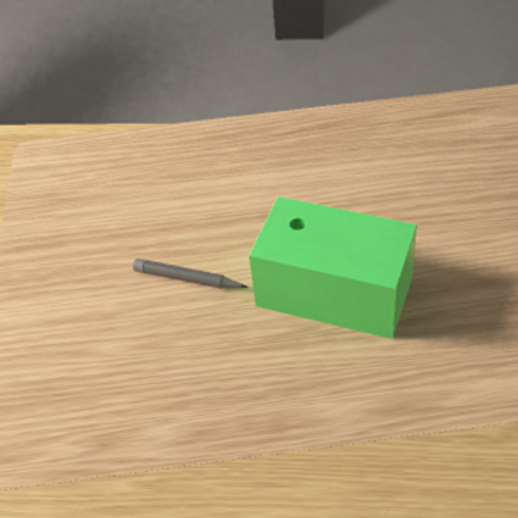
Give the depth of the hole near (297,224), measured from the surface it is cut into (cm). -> 1.3
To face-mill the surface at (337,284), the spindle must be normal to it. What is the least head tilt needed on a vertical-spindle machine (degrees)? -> 90
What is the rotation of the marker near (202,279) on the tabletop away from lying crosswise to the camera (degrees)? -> 18
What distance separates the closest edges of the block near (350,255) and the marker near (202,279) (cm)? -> 1.3
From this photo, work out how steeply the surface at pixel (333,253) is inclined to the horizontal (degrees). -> 0
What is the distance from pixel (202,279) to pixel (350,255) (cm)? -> 15.4
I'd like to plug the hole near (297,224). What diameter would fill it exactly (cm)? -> 1.5
